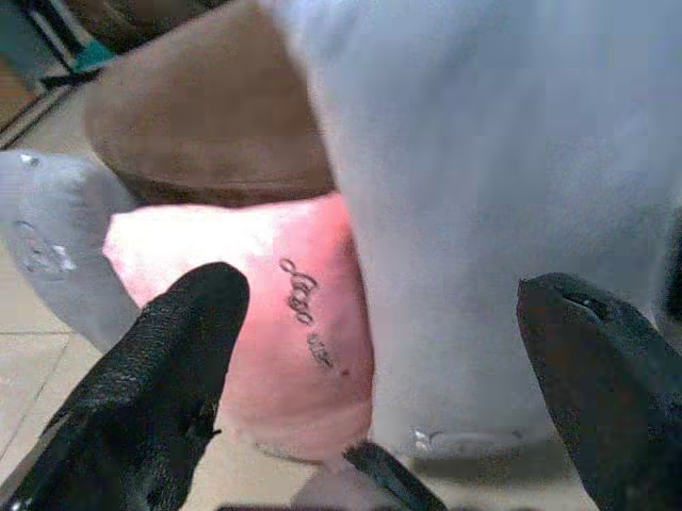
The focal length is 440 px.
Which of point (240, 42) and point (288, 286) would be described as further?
point (240, 42)

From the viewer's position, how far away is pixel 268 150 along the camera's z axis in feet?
1.10

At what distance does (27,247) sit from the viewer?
0.42m

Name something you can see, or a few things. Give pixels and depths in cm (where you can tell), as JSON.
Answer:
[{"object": "pink pillow", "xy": [293, 362], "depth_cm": 33.1}, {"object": "lifted grey pillow", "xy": [501, 192]}]

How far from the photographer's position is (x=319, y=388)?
1.166ft

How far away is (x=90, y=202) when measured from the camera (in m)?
0.39

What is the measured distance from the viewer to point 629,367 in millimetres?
65

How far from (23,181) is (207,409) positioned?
42.1 cm

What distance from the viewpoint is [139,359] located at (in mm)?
63

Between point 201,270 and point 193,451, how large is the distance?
36 mm

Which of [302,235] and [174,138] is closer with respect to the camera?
[302,235]

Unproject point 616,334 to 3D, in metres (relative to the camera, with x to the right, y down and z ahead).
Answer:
(0.044, 0.013, 0.070)

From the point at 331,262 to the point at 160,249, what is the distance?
5.55 inches

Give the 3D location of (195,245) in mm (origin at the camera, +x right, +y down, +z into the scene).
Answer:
(-110, -7, 318)

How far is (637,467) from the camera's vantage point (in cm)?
6.6

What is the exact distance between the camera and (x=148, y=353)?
0.211 feet

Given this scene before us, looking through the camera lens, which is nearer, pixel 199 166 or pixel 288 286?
pixel 288 286

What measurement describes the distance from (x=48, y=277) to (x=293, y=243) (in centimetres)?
30.5
